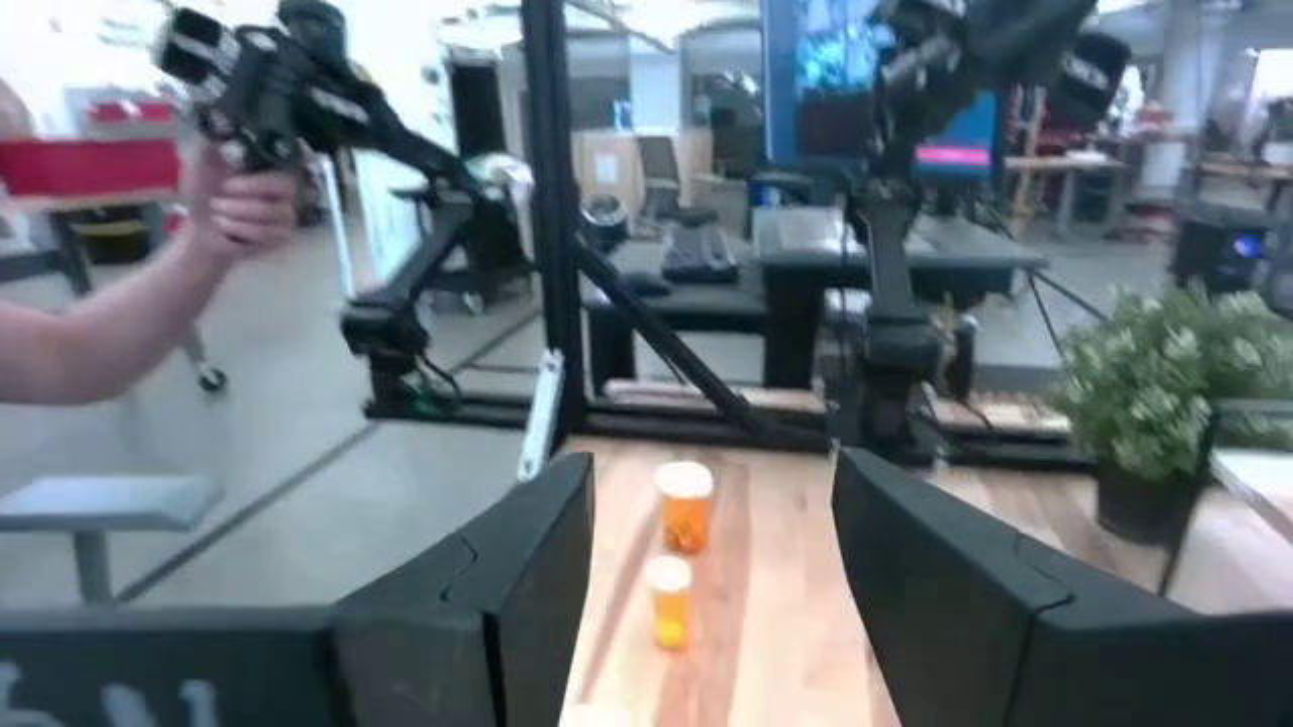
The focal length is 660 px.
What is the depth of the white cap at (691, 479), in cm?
56.7
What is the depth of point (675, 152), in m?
4.81
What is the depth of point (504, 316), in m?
3.98
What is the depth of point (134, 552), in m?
1.95
